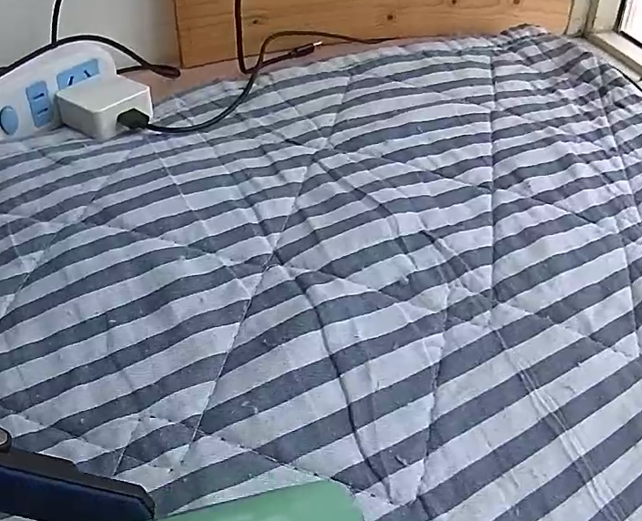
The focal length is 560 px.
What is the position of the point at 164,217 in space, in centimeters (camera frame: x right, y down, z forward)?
(-7.8, -2.4, 27.9)

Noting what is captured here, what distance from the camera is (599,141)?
1.290 ft

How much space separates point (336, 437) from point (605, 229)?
0.221 m

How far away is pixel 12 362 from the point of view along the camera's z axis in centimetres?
21.2

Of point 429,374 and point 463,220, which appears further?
point 463,220

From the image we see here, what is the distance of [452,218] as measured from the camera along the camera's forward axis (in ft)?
0.975

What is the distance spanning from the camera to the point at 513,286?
26.5 cm

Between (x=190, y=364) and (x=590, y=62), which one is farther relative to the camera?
(x=590, y=62)

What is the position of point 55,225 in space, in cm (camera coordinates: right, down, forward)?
(-13.6, -2.4, 27.3)

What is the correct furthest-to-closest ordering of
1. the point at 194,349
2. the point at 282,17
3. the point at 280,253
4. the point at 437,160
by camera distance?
the point at 282,17
the point at 437,160
the point at 280,253
the point at 194,349

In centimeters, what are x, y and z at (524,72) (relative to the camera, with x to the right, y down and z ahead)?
(18.3, -17.4, 46.1)

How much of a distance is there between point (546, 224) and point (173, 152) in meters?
0.217

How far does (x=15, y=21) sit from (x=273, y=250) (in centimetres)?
29.0

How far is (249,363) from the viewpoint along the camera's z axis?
219mm

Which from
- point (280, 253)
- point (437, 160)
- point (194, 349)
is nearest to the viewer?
point (194, 349)

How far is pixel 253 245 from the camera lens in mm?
269

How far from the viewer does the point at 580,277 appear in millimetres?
276

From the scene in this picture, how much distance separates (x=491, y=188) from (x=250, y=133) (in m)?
0.147

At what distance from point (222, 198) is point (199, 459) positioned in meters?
0.149

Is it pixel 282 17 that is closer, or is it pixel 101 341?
pixel 101 341

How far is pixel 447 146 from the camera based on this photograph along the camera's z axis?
13.80 inches

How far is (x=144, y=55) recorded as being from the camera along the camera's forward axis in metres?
0.425

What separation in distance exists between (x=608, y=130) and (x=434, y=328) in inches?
11.31
